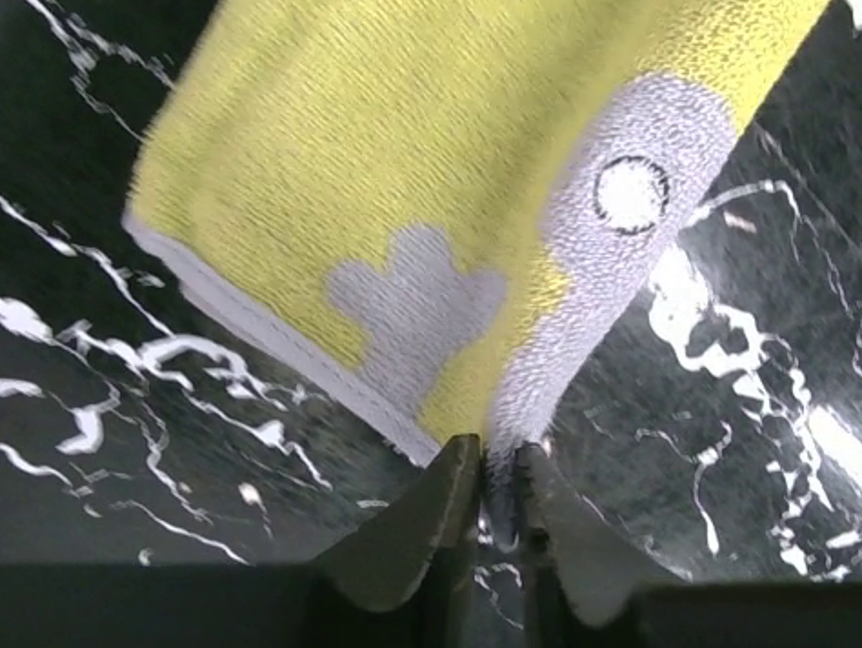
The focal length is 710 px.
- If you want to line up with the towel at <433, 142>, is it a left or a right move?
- left
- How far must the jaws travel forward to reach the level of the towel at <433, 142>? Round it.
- approx. 6 cm
